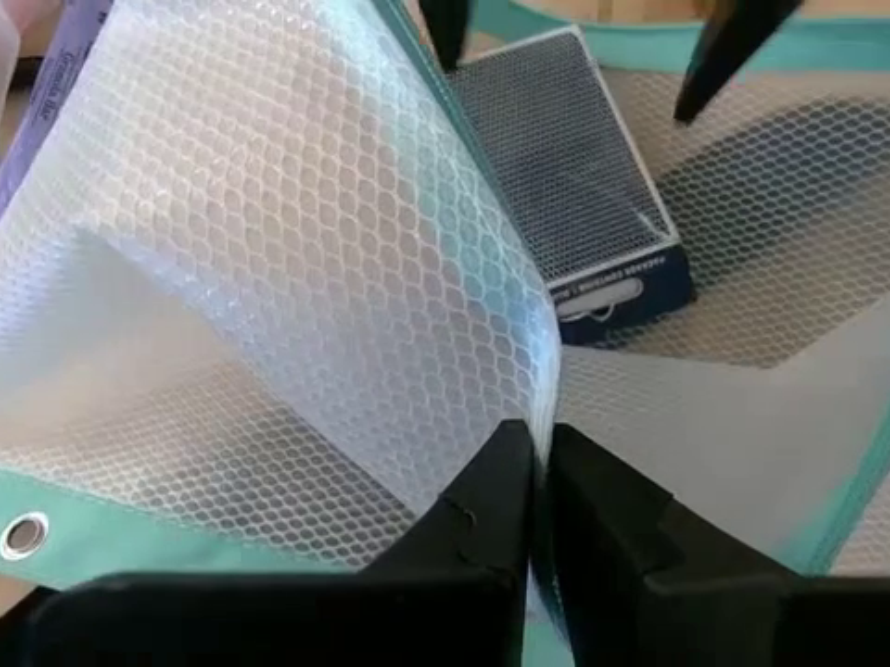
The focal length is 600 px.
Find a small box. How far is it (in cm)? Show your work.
Position in the image: (581, 176)
Edges: (504, 47), (638, 322)
Apparent size = sqrt((638 - 504)^2 + (322 - 47)^2) = 306 px
Actual size ≈ 11.6 cm
Distance = focal length * actual size / apparent size = 600 * 11.6 / 306 = 22.7 cm
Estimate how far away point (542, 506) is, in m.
0.091
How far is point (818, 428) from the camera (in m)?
0.203
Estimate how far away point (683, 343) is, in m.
0.211
